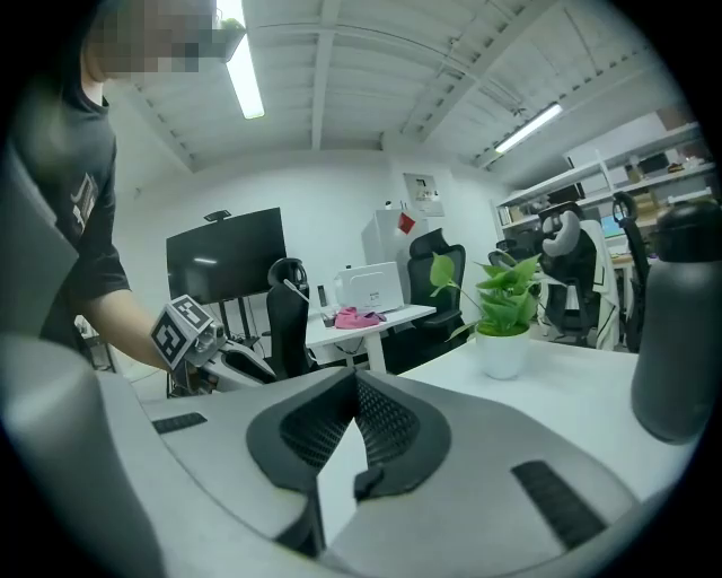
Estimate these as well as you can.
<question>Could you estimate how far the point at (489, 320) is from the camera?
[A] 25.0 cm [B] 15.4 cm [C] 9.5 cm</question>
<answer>[A]</answer>
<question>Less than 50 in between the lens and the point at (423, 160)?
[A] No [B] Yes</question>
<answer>[A]</answer>
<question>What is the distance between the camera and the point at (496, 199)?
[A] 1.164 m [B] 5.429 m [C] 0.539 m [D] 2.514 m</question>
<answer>[D]</answer>
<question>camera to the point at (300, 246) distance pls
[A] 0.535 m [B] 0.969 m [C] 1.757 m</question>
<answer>[C]</answer>
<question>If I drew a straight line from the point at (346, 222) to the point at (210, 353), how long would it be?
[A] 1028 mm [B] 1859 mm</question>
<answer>[B]</answer>
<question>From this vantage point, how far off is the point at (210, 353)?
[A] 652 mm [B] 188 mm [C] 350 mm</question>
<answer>[B]</answer>
